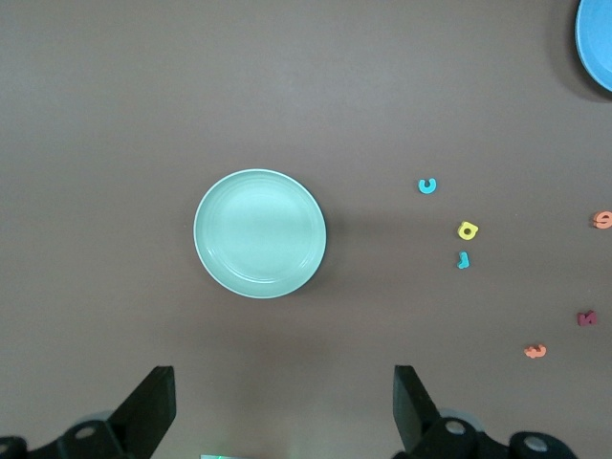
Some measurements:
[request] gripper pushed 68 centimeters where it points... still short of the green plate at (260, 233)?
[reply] no
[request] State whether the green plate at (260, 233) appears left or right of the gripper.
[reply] left
